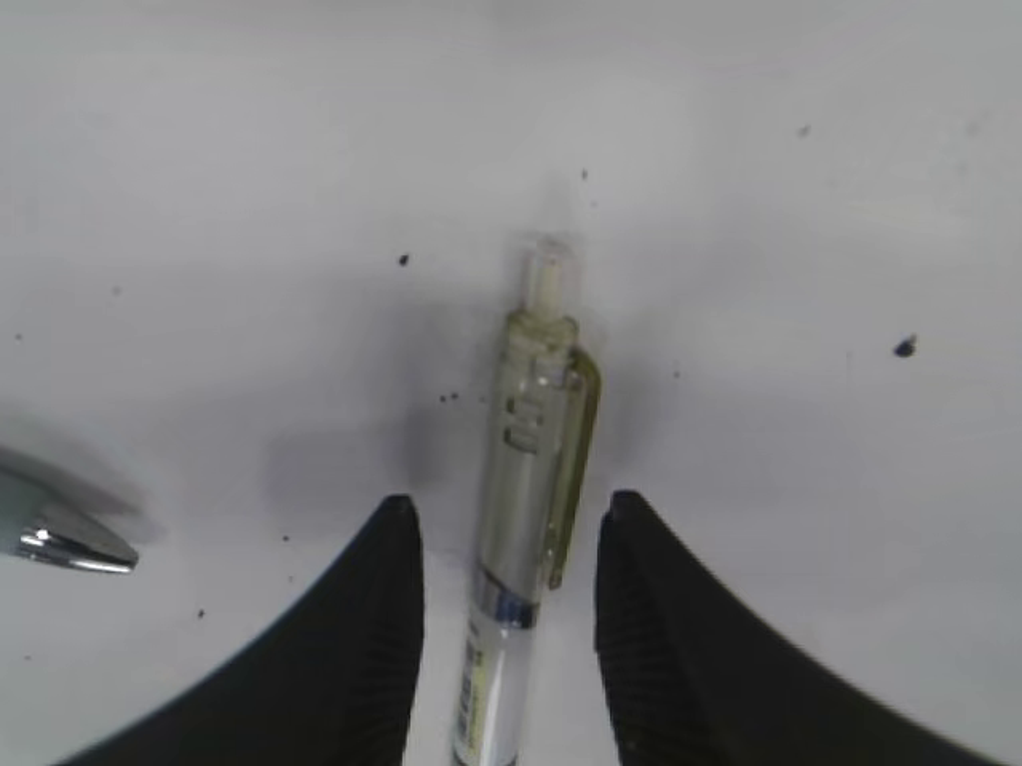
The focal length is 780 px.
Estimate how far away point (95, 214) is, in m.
0.111
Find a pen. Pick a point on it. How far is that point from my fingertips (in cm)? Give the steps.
Where the fingertips would meet: pixel (506, 516), depth ≈ 12.1 cm
Pen: pixel (530, 433), depth ≈ 11.8 cm
Ahead = object depth − fingertip depth = 11.8 − 12.1 = -0.3 cm
Right of the fingertips ≈ 0.4 cm
Down from the fingertips ≈ -1.3 cm
Total distance = √(ahead² + right² + down²) = √((-0.3)² + 0.4² + (-1.3)²) = 1.4 cm
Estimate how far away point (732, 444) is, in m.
0.129
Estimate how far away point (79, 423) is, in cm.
12.3
